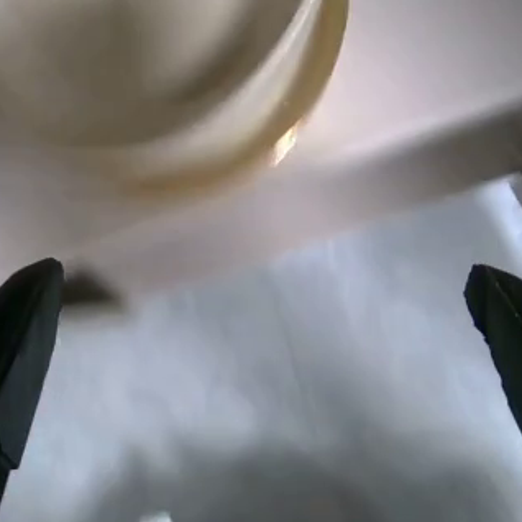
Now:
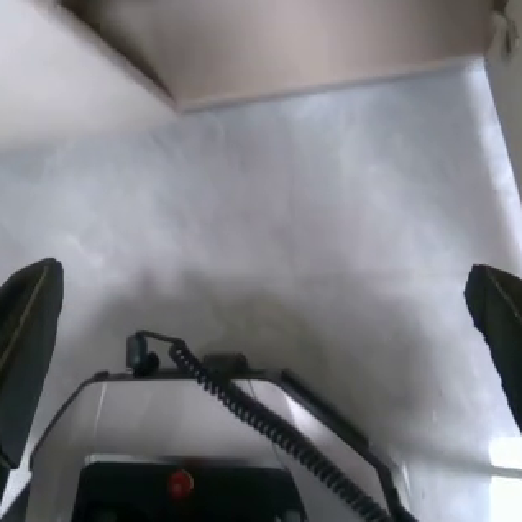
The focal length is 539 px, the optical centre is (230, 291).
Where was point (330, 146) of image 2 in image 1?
[328, 292]
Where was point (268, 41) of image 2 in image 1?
[228, 206]
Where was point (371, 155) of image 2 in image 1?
[380, 293]
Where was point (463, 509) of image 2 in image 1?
out of view
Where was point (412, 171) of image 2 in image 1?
[435, 304]
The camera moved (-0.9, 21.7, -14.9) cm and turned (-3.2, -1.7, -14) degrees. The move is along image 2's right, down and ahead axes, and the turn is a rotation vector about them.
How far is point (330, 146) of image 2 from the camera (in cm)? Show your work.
Match in image 1: (328, 292)
Lens distortion: small
Without the rotation = (328, 292) rotated by (3.2, 1.7, 14) degrees = (345, 288)
Shift in y = 288 − 146 = 142 px
Pixels from centre = 288 − 291 = -3 px
Depth = (focal length × move down − pixels from centre × move ahead) / shift = (539 × 21.7 − (-3) × (-14.9)) / 142 = (11696.3 − 44.7) / 142 = 11651.6 / 142 = 82.1 cm
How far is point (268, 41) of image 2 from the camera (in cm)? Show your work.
Match in image 1: (228, 206)
Lens distortion: small
Without the rotation = (228, 206) rotated by (3.2, 1.7, 14) degrees = (268, 179)
Shift in y = 179 − 41 = 138 px
Pixels from centre = 179 − 291 = -112 px
Depth = (focal length × move down − pixels from centre × move ahead) / shift = (539 × 21.7 − (-112) × (-14.9)) / 138 = (11696.3 − 1668.8) / 138 = 10027.5 / 138 = 72.7 cm
